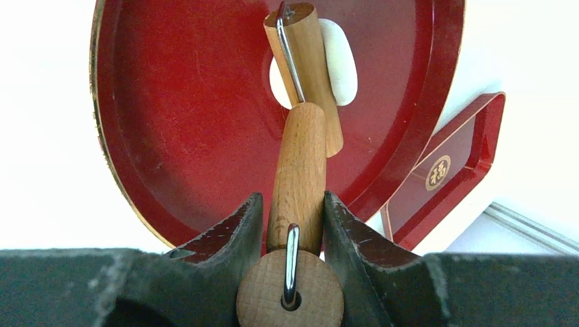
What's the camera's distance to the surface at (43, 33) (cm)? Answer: 13.1 centimeters from the camera.
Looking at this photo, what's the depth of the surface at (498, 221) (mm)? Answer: Roughly 655 millimeters.
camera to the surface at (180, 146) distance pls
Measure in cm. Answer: 18.6 centimeters.
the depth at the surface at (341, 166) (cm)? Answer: Estimated at 28.7 centimeters.
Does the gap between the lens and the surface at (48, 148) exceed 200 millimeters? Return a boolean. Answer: False
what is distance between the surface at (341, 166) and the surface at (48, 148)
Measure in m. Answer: About 0.222 meters.
